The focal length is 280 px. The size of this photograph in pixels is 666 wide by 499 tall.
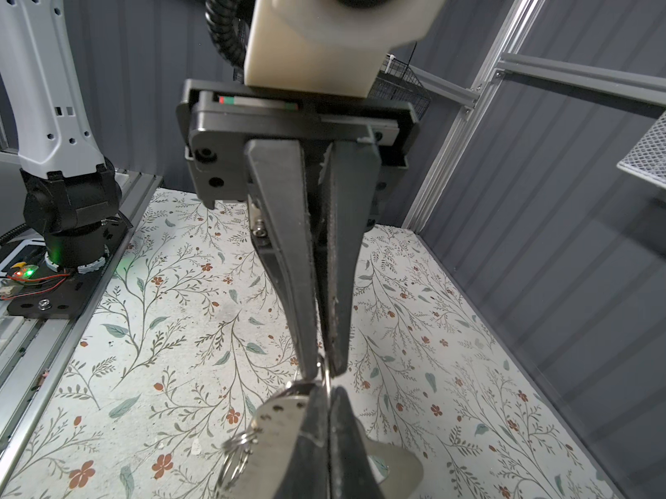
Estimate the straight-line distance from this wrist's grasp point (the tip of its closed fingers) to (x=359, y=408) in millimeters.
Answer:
329

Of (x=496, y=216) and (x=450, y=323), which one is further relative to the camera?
(x=496, y=216)

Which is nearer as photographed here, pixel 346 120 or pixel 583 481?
pixel 346 120

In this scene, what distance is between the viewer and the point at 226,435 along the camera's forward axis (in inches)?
12.26

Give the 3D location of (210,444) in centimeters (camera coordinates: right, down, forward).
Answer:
(-13.0, 19.3, 30.0)

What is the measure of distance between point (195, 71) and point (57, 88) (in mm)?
339

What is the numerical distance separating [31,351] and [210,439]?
22.4 cm

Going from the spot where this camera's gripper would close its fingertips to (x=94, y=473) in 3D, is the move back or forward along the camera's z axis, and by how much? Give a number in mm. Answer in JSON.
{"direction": "forward", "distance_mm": 161}

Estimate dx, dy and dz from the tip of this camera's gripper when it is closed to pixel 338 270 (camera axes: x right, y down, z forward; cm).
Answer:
(0.4, -4.1, 0.7)

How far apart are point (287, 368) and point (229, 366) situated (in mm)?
76

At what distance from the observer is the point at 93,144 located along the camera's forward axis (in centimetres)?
33.7

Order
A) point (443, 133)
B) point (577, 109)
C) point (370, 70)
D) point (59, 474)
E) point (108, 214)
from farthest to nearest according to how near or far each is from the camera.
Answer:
point (443, 133)
point (577, 109)
point (108, 214)
point (59, 474)
point (370, 70)

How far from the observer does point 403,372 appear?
45.3cm

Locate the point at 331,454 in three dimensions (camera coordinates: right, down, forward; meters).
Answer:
(0.000, 0.044, 0.066)

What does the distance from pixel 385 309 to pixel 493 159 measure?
17.92 inches

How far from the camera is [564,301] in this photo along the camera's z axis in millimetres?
530

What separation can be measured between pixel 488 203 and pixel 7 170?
1016mm

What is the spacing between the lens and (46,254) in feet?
1.279

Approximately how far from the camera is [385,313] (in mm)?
549

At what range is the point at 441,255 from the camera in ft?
2.746

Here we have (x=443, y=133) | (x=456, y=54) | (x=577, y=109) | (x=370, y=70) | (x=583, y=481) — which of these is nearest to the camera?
(x=370, y=70)

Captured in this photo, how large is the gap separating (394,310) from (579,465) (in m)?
0.335

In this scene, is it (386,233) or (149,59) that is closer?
(149,59)

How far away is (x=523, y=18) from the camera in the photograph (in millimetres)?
628

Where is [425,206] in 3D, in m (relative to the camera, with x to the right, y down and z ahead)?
(0.289, -0.129, 0.879)

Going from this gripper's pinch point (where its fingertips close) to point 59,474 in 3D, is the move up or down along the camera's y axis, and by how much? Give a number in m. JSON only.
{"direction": "down", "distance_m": 0.138}

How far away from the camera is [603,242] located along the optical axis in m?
0.482
